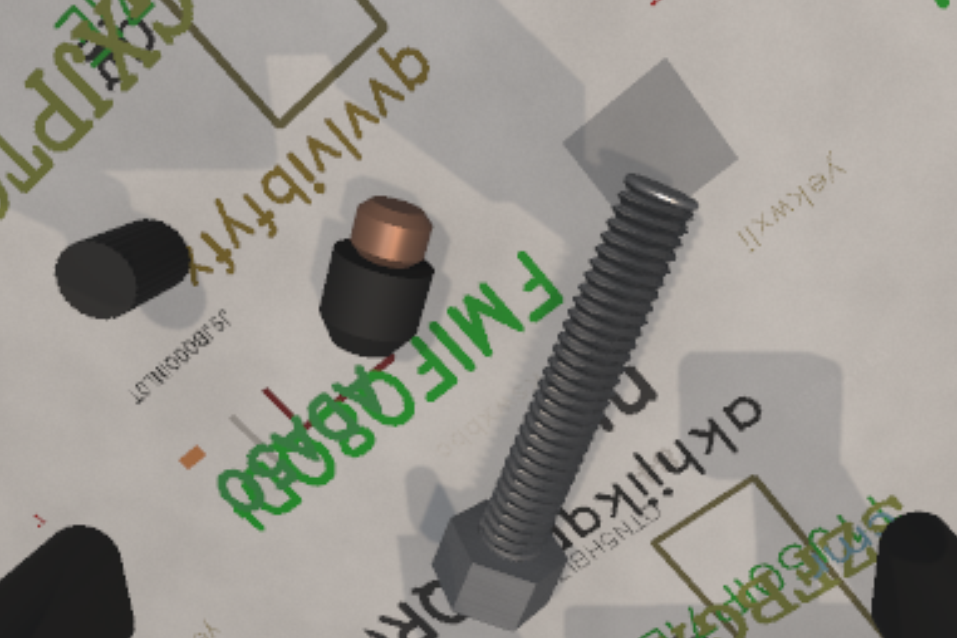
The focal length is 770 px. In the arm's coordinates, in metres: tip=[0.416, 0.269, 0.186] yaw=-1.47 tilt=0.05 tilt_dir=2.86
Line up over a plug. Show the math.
Plug: pixel (378, 280)
Where the gripper would land: (544, 310)
Gap right in the image ≈ -0.037 m
Gap up in the image ≈ 0.017 m
Image right, in the arm's axes = (cos(yaw), sin(yaw)) = (cos(-1.47), sin(-1.47)) = (0.101, -0.995)
Image up, in the arm's axes = (-sin(yaw), cos(yaw)) = (0.995, 0.101)
Move = gap right × image right + gap up × image up = -0.037 × (0.101, -0.995) + 0.017 × (0.995, 0.101) = (0.013, 0.039) m
Target = tip + move = (0.416, 0.269) + (0.013, 0.039) = (0.429, 0.308) m
Length of the move = √(0.013² + 0.039²) = 0.041 m
Lined up already (within 0.02 m)? 0.041 ≥ 0.02, so no
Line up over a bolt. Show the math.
Bolt: pixel (563, 418)
Where the gripper would land: (544, 310)
Gap right in the image ≈ 0.006 m
Gap up in the image ≈ -0.021 m
Image right, in the arm's axes = (cos(yaw), sin(yaw)) = (cos(-1.47), sin(-1.47)) = (0.101, -0.995)
Image up, in the arm's axes = (-sin(yaw), cos(yaw)) = (0.995, 0.101)
Move = gap right × image right + gap up × image up = 0.006 × (0.101, -0.995) + (-0.021) × (0.995, 0.101) = (-0.020, -0.008) m
Target = tip + move = (0.416, 0.269) + (-0.020, -0.008) = (0.396, 0.261) m
Length of the move = √((-0.020)² + (-0.008)²) = 0.022 m
Lined up already (within 0.02 m)? 0.022 ≥ 0.02, so no
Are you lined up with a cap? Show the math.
Cap: pixel (121, 267)
Where the gripper would land: (544, 310)
Gap right in the image ≈ -0.097 m
Gap up in the image ≈ 0.020 m
Image right, in the arm's axes = (cos(yaw), sin(yaw)) = (cos(-1.47), sin(-1.47)) = (0.101, -0.995)
Image up, in the arm's axes = (-sin(yaw), cos(yaw)) = (0.995, 0.101)
Move = gap right × image right + gap up × image up = -0.097 × (0.101, -0.995) + 0.020 × (0.995, 0.101) = (0.010, 0.099) m
Target = tip + move = (0.416, 0.269) + (0.010, 0.099) = (0.426, 0.368) m
Length of the move = √(0.010² + 0.099²) = 0.100 m
Lined up (within 0.02 m)? 0.100 ≥ 0.02, so no
